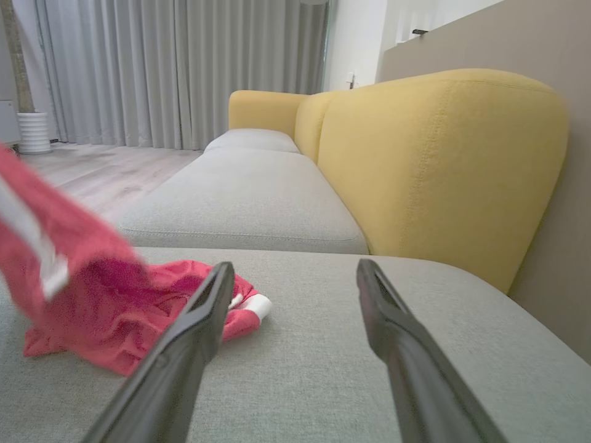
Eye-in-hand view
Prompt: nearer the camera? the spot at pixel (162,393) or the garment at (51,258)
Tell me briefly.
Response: the spot at pixel (162,393)

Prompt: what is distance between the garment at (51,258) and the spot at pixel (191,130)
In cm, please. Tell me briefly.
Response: About 365.1 cm apart.

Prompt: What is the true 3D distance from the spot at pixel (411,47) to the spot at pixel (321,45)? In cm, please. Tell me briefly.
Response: roughly 236.9 cm

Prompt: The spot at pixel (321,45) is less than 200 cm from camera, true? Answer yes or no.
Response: No.

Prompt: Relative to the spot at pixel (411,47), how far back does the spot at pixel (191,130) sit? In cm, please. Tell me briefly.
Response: It's 219.6 cm farther away.

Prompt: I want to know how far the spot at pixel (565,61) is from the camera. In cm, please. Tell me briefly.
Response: Roughly 62.1 cm from the viewpoint.

